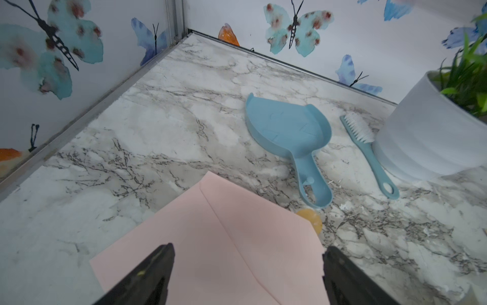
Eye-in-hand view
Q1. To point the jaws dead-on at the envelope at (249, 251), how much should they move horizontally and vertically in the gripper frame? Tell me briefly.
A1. Shift 0.004 m to the right and 0.068 m down.

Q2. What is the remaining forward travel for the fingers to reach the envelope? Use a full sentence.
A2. In the pointing direction, the distance still to close between the jaws and the envelope is 0.049 m.

